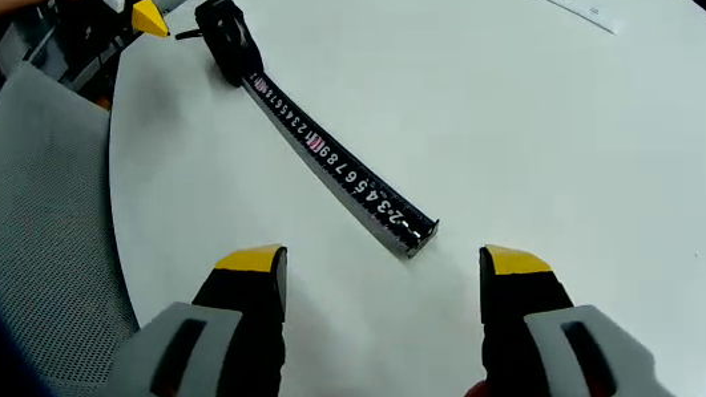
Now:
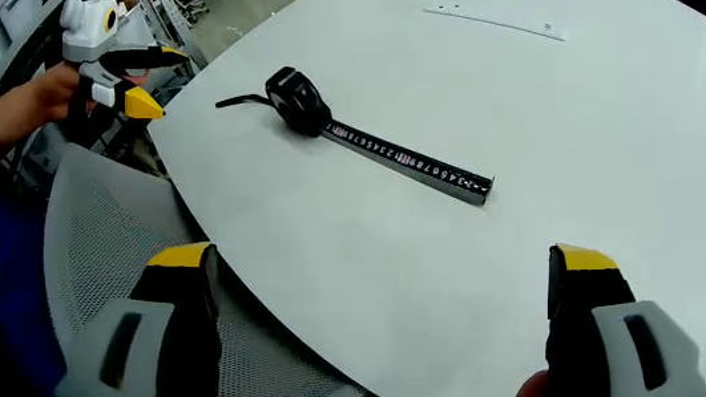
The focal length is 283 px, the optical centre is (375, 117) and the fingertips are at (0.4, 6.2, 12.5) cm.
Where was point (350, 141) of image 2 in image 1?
[265, 100]
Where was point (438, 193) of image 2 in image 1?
[347, 213]
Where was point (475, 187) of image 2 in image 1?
[403, 226]
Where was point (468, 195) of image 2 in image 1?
[386, 237]
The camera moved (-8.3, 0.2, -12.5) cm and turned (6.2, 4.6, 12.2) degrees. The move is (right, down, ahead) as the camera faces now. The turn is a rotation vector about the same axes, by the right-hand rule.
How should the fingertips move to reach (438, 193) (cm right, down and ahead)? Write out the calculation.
Match in image 1: (347, 213)
Lens distortion: small
Without the rotation = (347, 213) rotated by (-6.2, -4.6, -12.2) degrees = (348, 256)
Shift in x = 348 − 438 = -90 px
Pixels from centre = 348 − 375 = -27 px
Depth = (focal length × move right − pixels from centre × move ahead) ÷ shift = (283 × (-8.3) − (-27) × (-12.5)) ÷ (-90) = (-2348.9 − 337.5) ÷ (-90) = -2686.4 ÷ (-90) = 29.8 cm
Right of the camera ≈ 6.9 cm
Down from the camera ≈ 8.4 cm
Offset = (right, down, depth) − fingertips = (6.9, 8.4, 29.8) − (0.4, 6.2, 12.5) = (6.5, 2.2, 17.3) cm
Between the fingers? no
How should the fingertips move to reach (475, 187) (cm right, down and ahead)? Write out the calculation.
Match in image 1: (403, 226)
Lens distortion: small
Without the rotation = (403, 226) rotated by (-6.2, -4.6, -12.2) degrees = (408, 255)
Shift in y = 255 − 187 = 68 px
Pixels from centre = 255 − 117 = 138 px
Depth = (focal length × move down − pixels from centre × move ahead) ÷ shift = (283 × 0.2 − 138 × (-12.5)) ÷ 68 = (56.6 − (-1725)) ÷ 68 = 1781.6 ÷ 68 = 26.2 cm
Right of the camera ≈ 9.9 cm
Down from the camera ≈ 7.0 cm
Offset = (right, down, depth) − fingertips = (9.9, 7.0, 26.2) − (0.4, 6.2, 12.5) = (9.5, 0.8, 13.7) cm
Between the fingers? no
